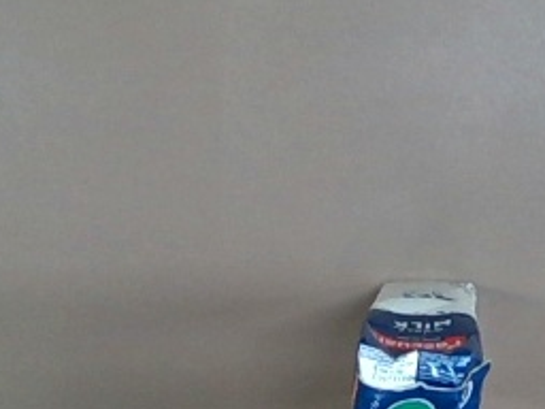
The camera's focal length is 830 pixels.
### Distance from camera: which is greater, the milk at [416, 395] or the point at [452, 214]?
The point at [452, 214] is farther.

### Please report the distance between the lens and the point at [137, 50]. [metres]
The camera is 0.662 m from the point at [137, 50].

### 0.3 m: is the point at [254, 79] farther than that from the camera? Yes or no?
Yes

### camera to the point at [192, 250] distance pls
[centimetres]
The camera is 66.5 cm from the point at [192, 250].

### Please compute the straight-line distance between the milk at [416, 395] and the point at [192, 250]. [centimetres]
Straight line: 27.4 cm.

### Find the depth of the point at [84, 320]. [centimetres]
The depth is 68.6 cm.

